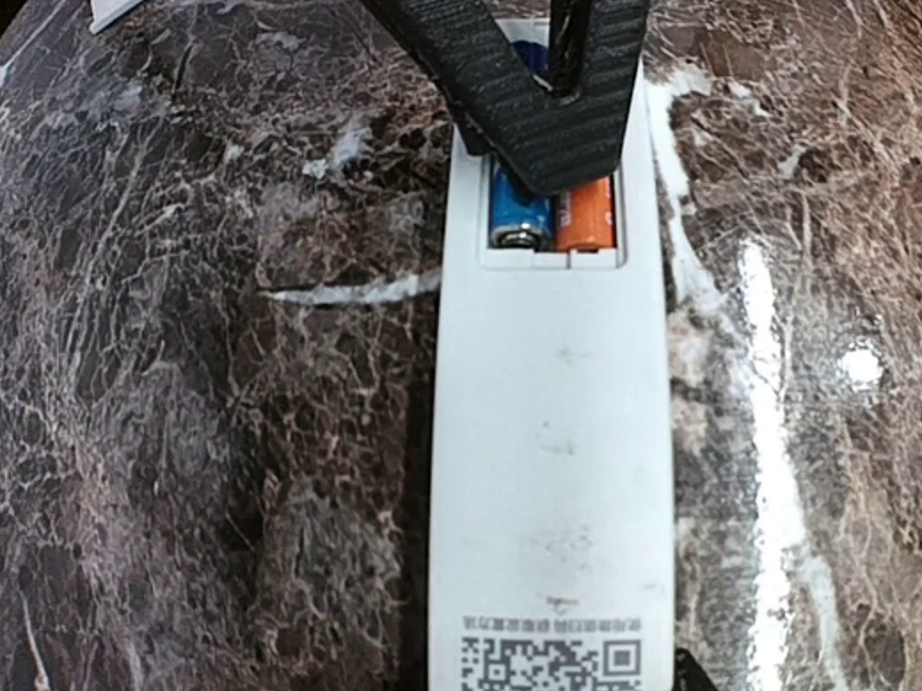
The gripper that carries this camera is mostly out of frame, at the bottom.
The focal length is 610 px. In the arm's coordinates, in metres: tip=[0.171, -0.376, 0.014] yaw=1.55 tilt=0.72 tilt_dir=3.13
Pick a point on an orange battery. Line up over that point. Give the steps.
Orange battery: pixel (588, 206)
Spot straight below the gripper: (550, 677)
Offset right in the image ≈ 0.007 m
Offset up in the image ≈ 0.077 m
Image right, in the arm's axes = (cos(yaw), sin(yaw)) = (cos(1.55), sin(1.55)) = (0.021, 1.000)
Image up, in the arm's axes = (-sin(yaw), cos(yaw)) = (-1.000, 0.021)
Move = offset right × image right + offset up × image up = 0.007 × (0.021, 1.000) + 0.077 × (-1.000, 0.021) = (-0.077, 0.009) m
Goal = tip + move = (0.171, -0.376) + (-0.077, 0.009) = (0.094, -0.367) m
Length of the move = √((-0.077)² + 0.009²) = 0.078 m
Lined up already (within 0.02 m)? 0.078 ≥ 0.02, so no
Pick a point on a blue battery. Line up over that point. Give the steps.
Blue battery: pixel (521, 219)
Spot straight below the gripper: (550, 677)
Offset right in the image ≈ -0.004 m
Offset up in the image ≈ 0.075 m
Image right, in the arm's axes = (cos(yaw), sin(yaw)) = (cos(1.55), sin(1.55)) = (0.021, 1.000)
Image up, in the arm's axes = (-sin(yaw), cos(yaw)) = (-1.000, 0.021)
Move = offset right × image right + offset up × image up = -0.004 × (0.021, 1.000) + 0.075 × (-1.000, 0.021) = (-0.075, -0.002) m
Goal = tip + move = (0.171, -0.376) + (-0.075, -0.002) = (0.096, -0.378) m
Length of the move = √((-0.075)² + (-0.002)²) = 0.075 m
Lined up already (within 0.02 m)? 0.075 ≥ 0.02, so no
